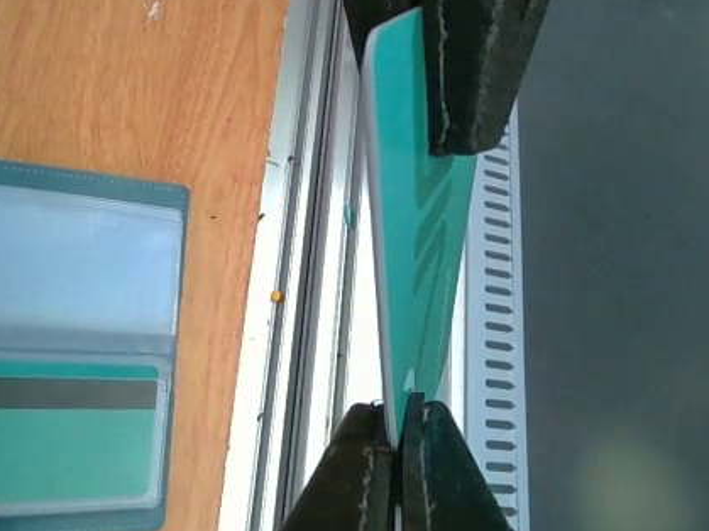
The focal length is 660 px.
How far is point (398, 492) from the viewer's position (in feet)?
0.259

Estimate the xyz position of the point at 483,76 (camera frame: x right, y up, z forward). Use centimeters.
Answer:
(1.4, 2.1, 7.2)

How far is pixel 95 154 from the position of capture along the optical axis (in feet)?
1.081

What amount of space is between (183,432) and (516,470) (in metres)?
0.181

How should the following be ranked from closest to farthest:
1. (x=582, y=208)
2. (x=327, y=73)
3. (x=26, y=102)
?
(x=26, y=102)
(x=327, y=73)
(x=582, y=208)

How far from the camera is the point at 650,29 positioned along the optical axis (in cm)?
53.3

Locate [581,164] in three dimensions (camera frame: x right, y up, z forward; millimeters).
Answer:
(161, 71, 456)

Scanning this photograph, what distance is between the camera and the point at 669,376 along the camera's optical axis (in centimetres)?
43.4

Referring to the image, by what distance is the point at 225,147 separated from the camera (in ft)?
1.173

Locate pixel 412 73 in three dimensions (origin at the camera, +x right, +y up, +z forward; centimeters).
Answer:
(0.6, 2.1, 7.1)

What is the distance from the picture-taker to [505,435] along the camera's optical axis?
1.228 feet

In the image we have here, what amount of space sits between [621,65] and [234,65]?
0.314m

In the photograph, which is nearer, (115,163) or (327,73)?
(115,163)

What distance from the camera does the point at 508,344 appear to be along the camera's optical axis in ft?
1.288

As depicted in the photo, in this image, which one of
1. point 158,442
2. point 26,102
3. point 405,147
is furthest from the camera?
point 26,102

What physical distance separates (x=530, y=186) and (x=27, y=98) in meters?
0.298

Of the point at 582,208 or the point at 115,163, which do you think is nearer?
the point at 115,163

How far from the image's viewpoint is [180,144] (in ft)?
1.142

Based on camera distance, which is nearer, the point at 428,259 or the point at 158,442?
the point at 428,259

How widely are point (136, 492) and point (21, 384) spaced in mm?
65

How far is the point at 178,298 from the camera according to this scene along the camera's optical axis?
1.047 feet

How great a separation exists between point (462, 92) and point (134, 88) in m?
0.310

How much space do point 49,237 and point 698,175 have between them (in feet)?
1.503
